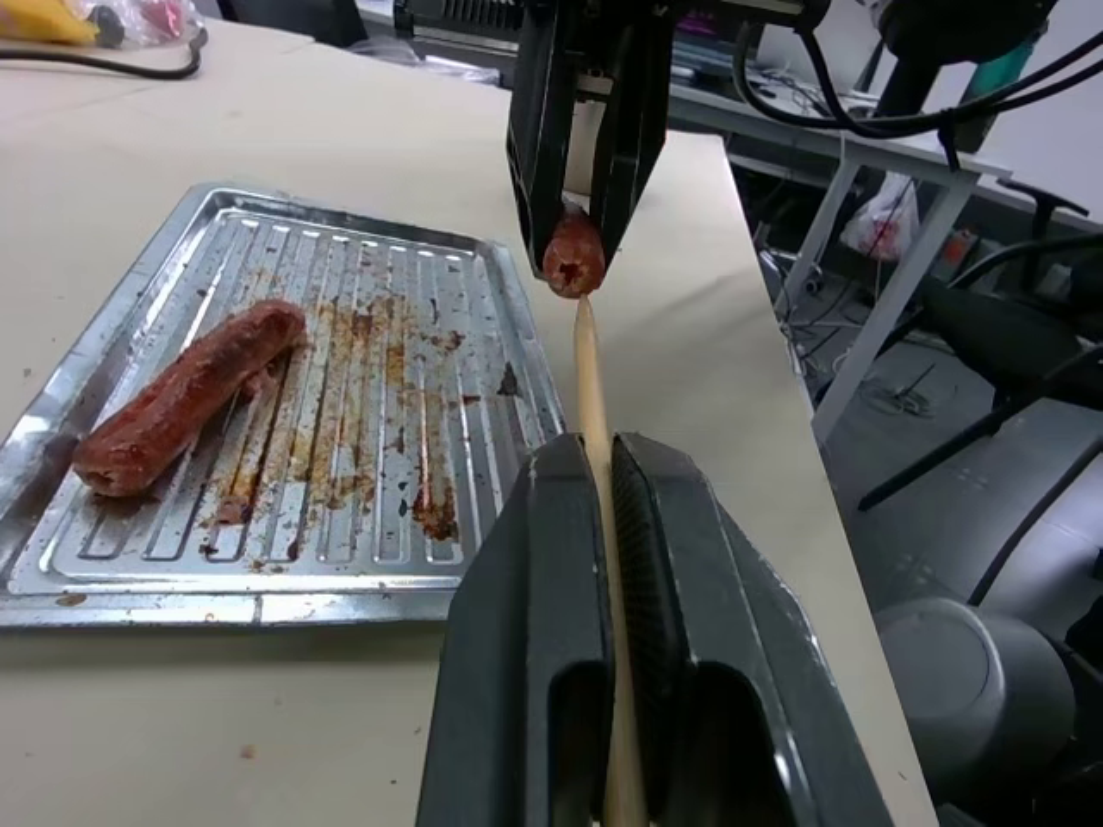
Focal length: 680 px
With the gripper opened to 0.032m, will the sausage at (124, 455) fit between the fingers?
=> yes
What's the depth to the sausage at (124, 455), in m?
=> about 0.160m
